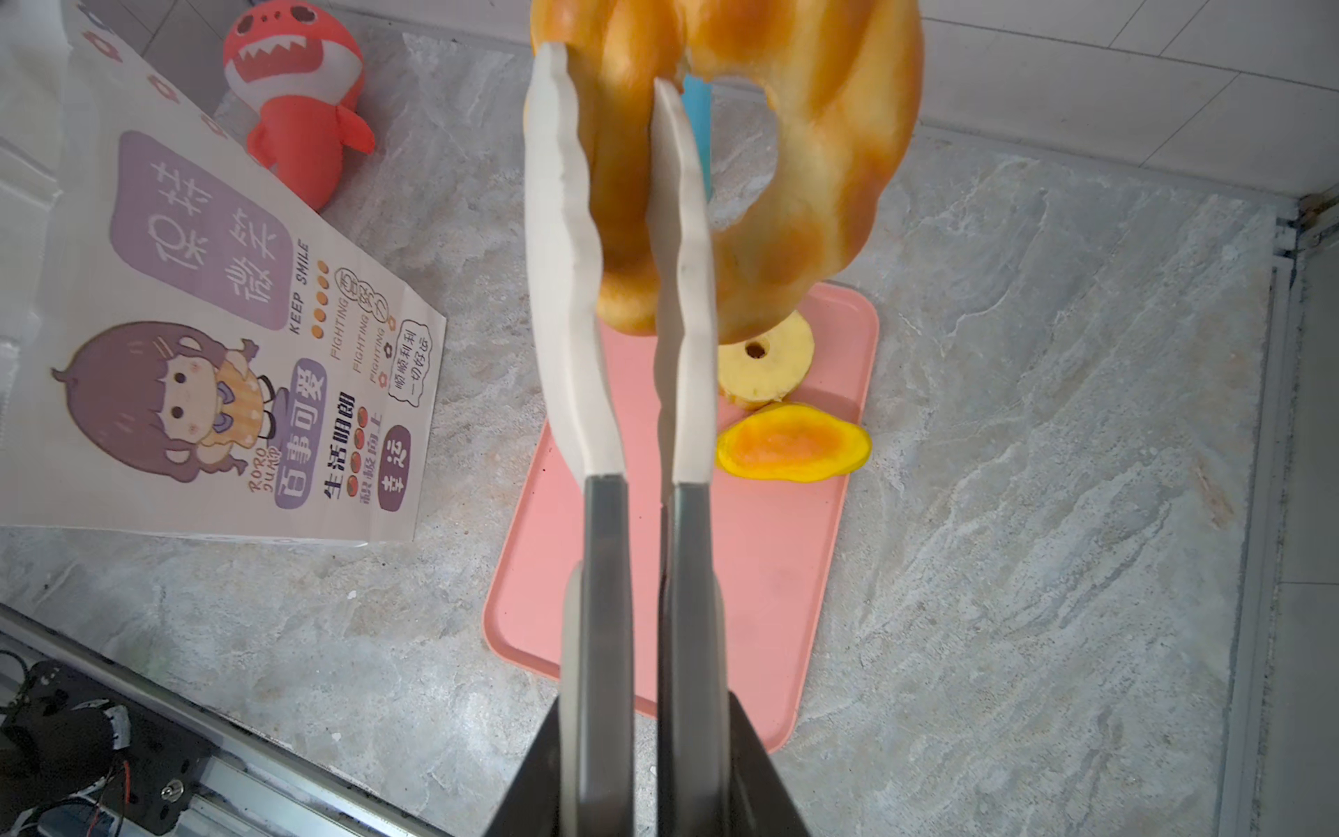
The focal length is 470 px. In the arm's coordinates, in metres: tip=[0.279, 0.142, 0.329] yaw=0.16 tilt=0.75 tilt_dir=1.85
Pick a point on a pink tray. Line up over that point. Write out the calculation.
Pink tray: at (774, 521)
Spot straight below the gripper: (639, 722)
Offset right in the image ≈ 0.081 m
Offset up in the image ≈ 0.077 m
Image right, in the arm's axes = (cos(yaw), sin(yaw)) = (cos(0.16), sin(0.16)) = (0.987, 0.159)
Image up, in the arm's axes = (-sin(yaw), cos(yaw)) = (-0.159, 0.987)
Move = offset right × image right + offset up × image up = 0.081 × (0.987, 0.159) + 0.077 × (-0.159, 0.987) = (0.068, 0.089) m
Target = tip + move = (0.279, 0.142) + (0.068, 0.089) = (0.347, 0.231) m
Length of the move = √(0.068² + 0.089²) = 0.112 m
Lined up already (within 0.02 m)? 0.112 ≥ 0.02, so no
